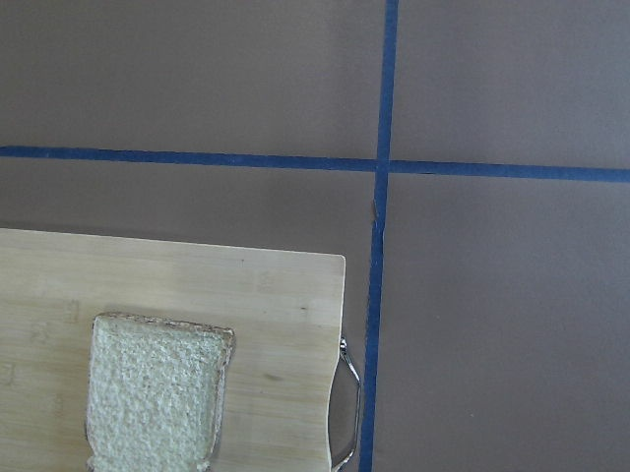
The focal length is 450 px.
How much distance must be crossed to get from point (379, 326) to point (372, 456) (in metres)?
0.102

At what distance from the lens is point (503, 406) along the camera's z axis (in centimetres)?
35.3

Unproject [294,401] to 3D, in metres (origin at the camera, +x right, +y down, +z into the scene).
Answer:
(-0.017, 0.131, 0.356)

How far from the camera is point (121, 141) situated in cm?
39.5

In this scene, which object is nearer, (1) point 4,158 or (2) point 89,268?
(2) point 89,268

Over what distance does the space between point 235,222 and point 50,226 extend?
0.538ft

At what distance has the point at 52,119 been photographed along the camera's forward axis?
40.2 centimetres

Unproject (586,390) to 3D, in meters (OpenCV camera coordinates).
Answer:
(0.207, 0.120, 0.348)

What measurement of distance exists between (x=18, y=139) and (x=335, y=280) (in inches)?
12.15

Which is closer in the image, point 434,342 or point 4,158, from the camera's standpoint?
point 434,342

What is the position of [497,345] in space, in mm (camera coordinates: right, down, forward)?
(142, 87, 356)

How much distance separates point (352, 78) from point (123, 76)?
200mm

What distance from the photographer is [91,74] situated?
1.317 ft

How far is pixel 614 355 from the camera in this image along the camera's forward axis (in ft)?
1.142

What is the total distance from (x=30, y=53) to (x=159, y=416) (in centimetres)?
33.8

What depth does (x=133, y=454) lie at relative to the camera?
0.353 m

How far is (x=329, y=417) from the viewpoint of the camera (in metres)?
0.362

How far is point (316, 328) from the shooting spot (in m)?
0.357

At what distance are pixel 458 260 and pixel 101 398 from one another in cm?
30.1

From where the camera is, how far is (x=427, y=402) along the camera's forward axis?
0.358 meters

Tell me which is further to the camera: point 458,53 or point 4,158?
point 4,158
